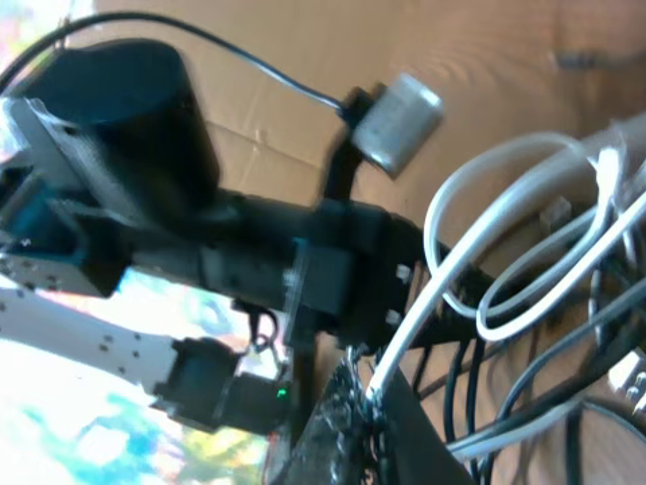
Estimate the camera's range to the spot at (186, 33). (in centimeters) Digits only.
85.6
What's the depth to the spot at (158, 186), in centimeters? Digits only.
18.0
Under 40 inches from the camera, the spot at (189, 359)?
Yes
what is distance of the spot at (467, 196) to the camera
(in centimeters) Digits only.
33.5
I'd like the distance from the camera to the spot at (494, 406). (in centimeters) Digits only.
22.0
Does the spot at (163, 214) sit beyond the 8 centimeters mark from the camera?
Yes
